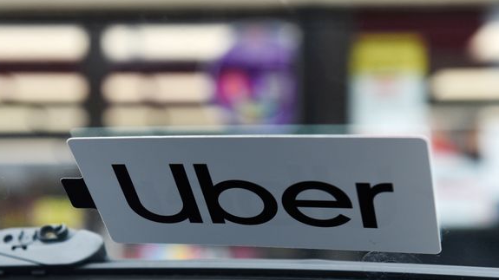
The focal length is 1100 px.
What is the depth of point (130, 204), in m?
0.464
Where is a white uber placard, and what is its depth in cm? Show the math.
Position in the image: (265, 191)
Edge pixels: (83, 178), (432, 198)
Span in pixels = sqrt((432 - 83)^2 + (198 - 178)^2) = 350 px
Physical span ≈ 14.5 cm
Depth = focal length * physical span / span in pixels = 1100 * 14.5 / 350 = 45.6 cm
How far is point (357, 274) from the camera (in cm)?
46.3
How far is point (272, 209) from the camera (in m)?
0.455
